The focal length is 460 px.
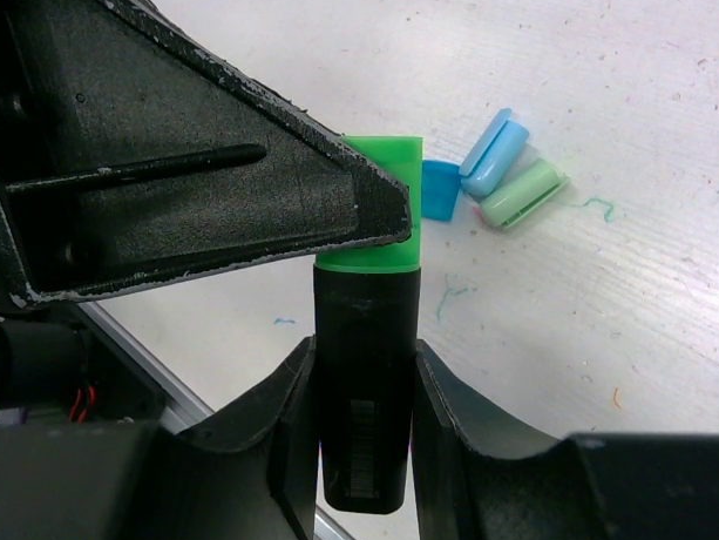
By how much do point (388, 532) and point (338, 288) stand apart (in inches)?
7.86

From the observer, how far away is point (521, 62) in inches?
10.06

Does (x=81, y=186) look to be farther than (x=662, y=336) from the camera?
No

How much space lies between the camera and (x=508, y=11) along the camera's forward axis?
262 mm

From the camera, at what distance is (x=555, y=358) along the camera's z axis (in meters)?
0.228

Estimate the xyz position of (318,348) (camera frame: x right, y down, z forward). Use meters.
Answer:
(-0.011, 0.021, 0.122)

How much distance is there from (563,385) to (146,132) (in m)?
0.212

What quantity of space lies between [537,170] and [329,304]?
15.5cm

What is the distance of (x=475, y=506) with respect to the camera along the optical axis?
0.212 ft

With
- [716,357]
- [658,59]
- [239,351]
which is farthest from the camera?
[239,351]

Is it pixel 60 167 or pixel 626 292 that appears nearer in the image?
pixel 60 167

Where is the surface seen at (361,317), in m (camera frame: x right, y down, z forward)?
(0.001, 0.012, 0.115)

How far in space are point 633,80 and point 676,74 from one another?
18 millimetres

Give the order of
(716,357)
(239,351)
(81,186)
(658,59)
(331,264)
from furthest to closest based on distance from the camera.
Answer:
(239,351) → (658,59) → (716,357) → (331,264) → (81,186)

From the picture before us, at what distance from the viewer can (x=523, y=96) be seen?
0.829 feet

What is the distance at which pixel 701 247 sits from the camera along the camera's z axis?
0.207 m

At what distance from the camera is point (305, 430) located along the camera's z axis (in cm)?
11.0

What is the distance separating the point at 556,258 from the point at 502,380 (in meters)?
0.069

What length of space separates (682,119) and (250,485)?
9.93 inches

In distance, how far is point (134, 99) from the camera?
0.097 metres

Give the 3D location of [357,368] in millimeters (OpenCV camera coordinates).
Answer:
(-1, 25, 118)

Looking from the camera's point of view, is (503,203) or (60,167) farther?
(503,203)

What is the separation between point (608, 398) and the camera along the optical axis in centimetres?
21.6
